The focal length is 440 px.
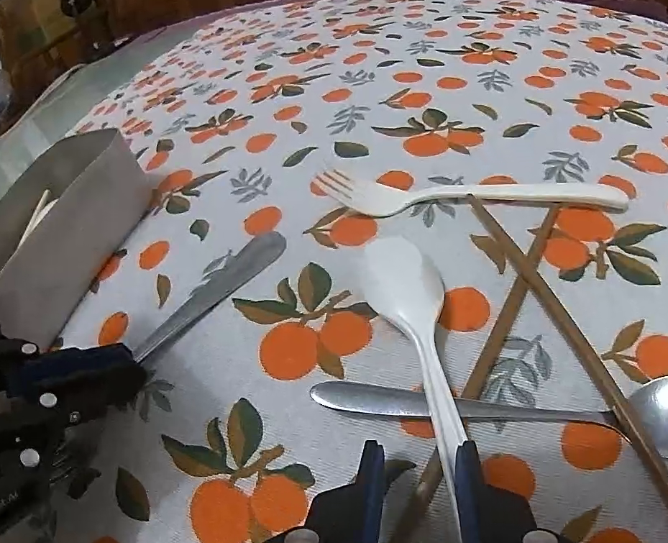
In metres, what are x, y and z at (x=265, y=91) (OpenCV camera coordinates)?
(-0.062, -0.151, 0.349)

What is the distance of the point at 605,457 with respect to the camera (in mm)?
110

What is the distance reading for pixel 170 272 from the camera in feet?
0.731

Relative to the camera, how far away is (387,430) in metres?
0.137

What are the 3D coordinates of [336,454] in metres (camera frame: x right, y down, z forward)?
(0.000, 0.059, 0.136)

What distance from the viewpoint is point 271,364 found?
0.167 metres

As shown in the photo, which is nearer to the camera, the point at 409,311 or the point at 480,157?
the point at 409,311

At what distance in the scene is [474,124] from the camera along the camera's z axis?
0.806ft

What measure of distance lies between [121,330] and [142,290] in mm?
24

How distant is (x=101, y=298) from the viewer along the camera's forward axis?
8.97 inches

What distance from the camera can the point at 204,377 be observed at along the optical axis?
0.564 ft

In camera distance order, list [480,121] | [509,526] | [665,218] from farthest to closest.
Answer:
[480,121] > [665,218] > [509,526]

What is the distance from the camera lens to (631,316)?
13.9 centimetres

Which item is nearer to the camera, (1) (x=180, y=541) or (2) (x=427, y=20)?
(1) (x=180, y=541)

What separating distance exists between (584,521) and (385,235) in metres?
0.141

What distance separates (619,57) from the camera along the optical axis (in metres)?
0.293

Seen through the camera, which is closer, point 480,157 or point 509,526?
point 509,526

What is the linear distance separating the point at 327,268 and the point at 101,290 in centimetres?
13.9

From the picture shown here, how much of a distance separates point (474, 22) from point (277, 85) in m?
0.208

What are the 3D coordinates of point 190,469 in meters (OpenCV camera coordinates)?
(-0.056, 0.069, 0.146)

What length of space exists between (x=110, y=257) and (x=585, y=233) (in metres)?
0.260

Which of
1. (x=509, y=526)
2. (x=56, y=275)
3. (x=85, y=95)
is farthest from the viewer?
(x=85, y=95)

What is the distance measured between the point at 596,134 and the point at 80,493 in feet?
1.055
